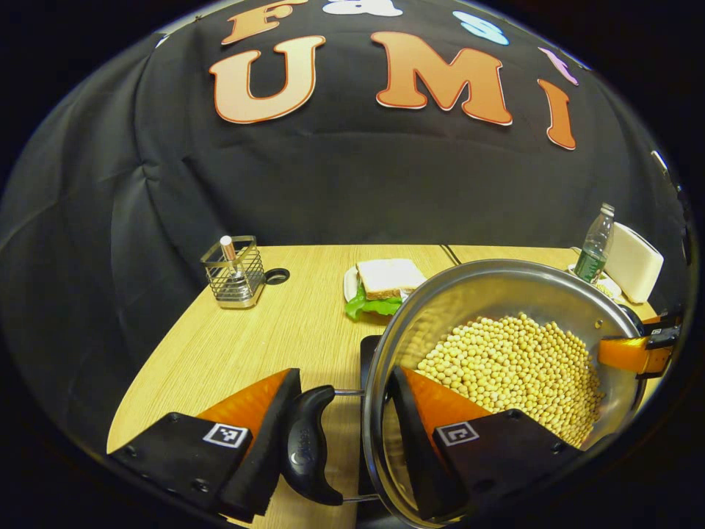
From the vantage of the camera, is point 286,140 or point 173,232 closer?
point 286,140

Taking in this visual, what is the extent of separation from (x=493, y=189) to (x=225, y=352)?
2.236 feet

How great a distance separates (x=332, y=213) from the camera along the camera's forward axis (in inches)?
22.55

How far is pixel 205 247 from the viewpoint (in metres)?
0.656

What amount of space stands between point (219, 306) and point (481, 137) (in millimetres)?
713

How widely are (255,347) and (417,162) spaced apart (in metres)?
0.529

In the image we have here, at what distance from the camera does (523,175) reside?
0.437 meters

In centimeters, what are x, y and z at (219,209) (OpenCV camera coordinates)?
(-38.4, -18.5, 58.6)

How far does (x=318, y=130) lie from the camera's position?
456mm

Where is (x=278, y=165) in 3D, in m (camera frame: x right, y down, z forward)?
(-0.178, -0.278, 0.512)

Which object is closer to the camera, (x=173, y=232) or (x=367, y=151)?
(x=367, y=151)

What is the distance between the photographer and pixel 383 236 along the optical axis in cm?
59.1

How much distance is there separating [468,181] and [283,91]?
19.58 inches

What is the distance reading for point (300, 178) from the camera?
52.8 centimetres

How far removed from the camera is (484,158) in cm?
44.2

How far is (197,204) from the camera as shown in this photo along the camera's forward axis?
0.573 metres

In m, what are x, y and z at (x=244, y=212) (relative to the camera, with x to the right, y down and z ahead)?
(-0.300, -0.165, 0.590)

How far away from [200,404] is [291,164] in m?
0.574

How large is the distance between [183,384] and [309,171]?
555mm

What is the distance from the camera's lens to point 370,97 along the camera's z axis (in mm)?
393

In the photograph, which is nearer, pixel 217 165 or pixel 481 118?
pixel 481 118
